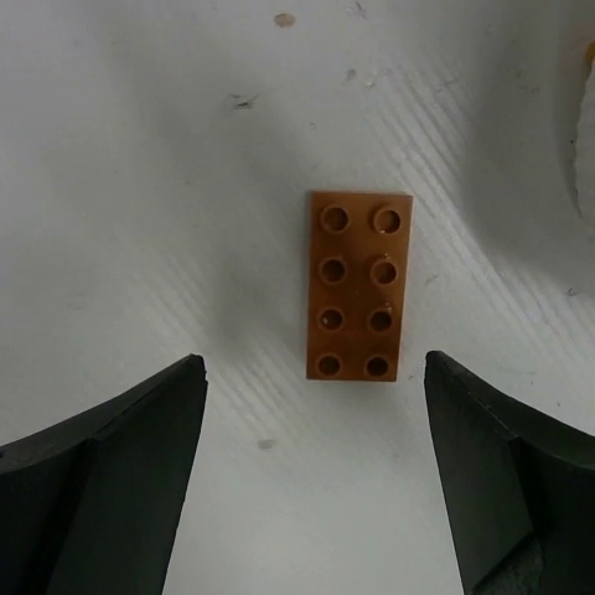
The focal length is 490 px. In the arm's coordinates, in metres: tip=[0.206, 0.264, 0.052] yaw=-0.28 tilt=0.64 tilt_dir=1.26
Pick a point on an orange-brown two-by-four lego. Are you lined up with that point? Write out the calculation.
Orange-brown two-by-four lego: at (358, 228)
Going straight down, the gripper lands at: (315, 348)
Offset right in the image ≈ 0.015 m
Offset up in the image ≈ 0.040 m
Image right, in the arm's axes = (cos(yaw), sin(yaw)) = (cos(-0.28), sin(-0.28)) = (0.961, -0.276)
Image up, in the arm's axes = (-sin(yaw), cos(yaw)) = (0.276, 0.961)
Move = offset right * image right + offset up * image up = 0.015 * (0.961, -0.276) + 0.040 * (0.276, 0.961) = (0.025, 0.034) m
New position = tip + move = (0.206, 0.264) + (0.025, 0.034) = (0.231, 0.298) m
Distance to move = sqrt(0.025^2 + 0.034^2) = 0.042 m
Lined up (within 0.02 m)? 0.042 >= 0.02, so no
